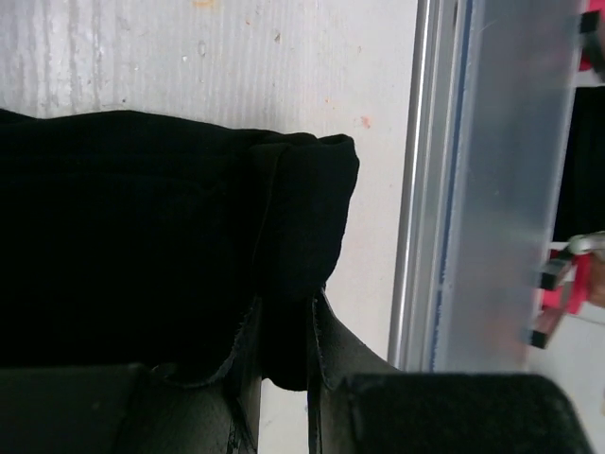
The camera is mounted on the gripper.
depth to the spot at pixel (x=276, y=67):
5.7 in
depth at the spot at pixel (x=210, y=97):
4.9 in
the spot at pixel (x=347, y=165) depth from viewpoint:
5.0 in
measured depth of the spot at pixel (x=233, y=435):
2.9 in
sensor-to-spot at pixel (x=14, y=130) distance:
3.4 in
